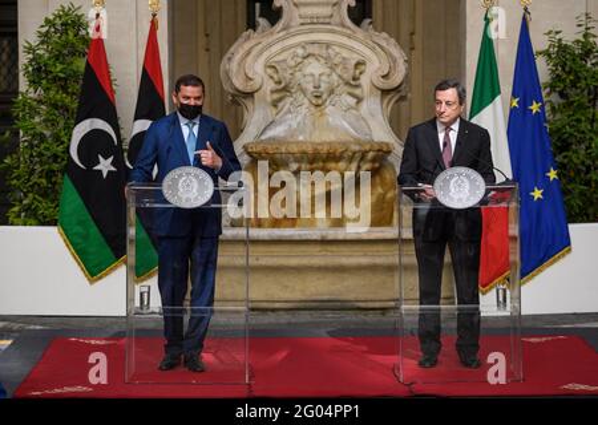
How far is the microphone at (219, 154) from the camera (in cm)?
729.3
